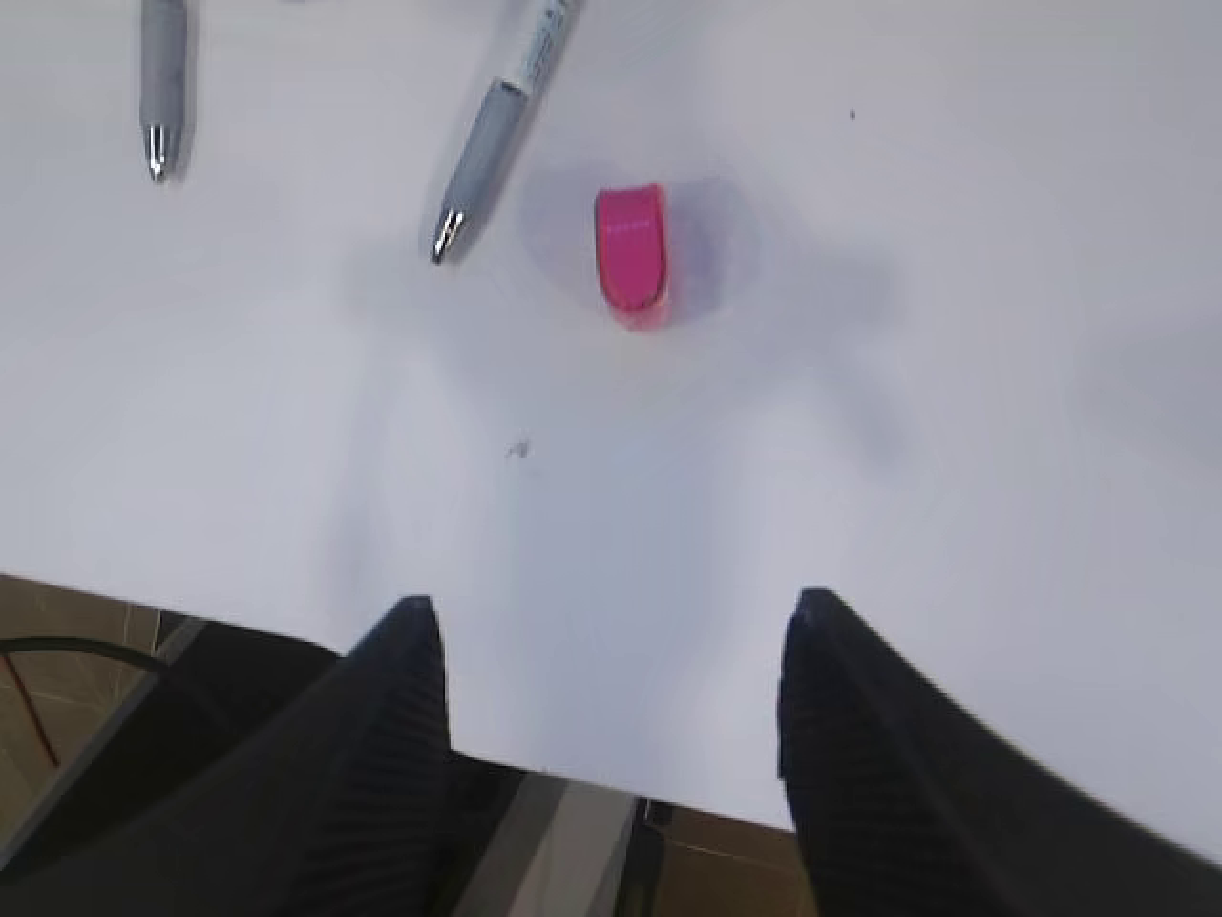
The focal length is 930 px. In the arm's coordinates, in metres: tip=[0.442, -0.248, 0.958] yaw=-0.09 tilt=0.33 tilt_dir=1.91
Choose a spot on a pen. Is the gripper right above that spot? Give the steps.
Pen: pixel (506, 100)
Spot straight below the gripper: (672, 433)
Gap right in the picture: about -0.050 m
Gap up in the picture: about 0.099 m
Picture right, in the arm's axes = (cos(yaw), sin(yaw)) = (cos(-0.09), sin(-0.09)) = (0.996, -0.090)
Picture up, in the arm's axes = (-sin(yaw), cos(yaw)) = (0.090, 0.996)
Move = gap right * picture right + gap up * picture up = -0.050 * (0.996, -0.090) + 0.099 * (0.090, 0.996) = (-0.041, 0.103) m
Goal = tip + move = (0.442, -0.248) + (-0.041, 0.103) = (0.401, -0.145) m
Length of the move = sqrt((-0.041)^2 + 0.103^2) = 0.111 m
Lined up (within 0.02 m)? 0.111 >= 0.02, so no
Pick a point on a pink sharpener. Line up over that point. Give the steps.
Pink sharpener: pixel (631, 218)
Spot straight below the gripper: (672, 433)
Gap right in the picture: about -0.011 m
Gap up in the picture: about 0.062 m
Picture right, in the arm's axes = (cos(yaw), sin(yaw)) = (cos(-0.09), sin(-0.09)) = (0.996, -0.090)
Picture up, in the arm's axes = (-sin(yaw), cos(yaw)) = (0.090, 0.996)
Move = gap right * picture right + gap up * picture up = -0.011 * (0.996, -0.090) + 0.062 * (0.090, 0.996) = (-0.005, 0.063) m
Goal = tip + move = (0.442, -0.248) + (-0.005, 0.063) = (0.437, -0.185) m
Length of the move = sqrt((-0.005)^2 + 0.063^2) = 0.063 m
Lined up before the move (within 0.02 m)? 0.063 >= 0.02, so no
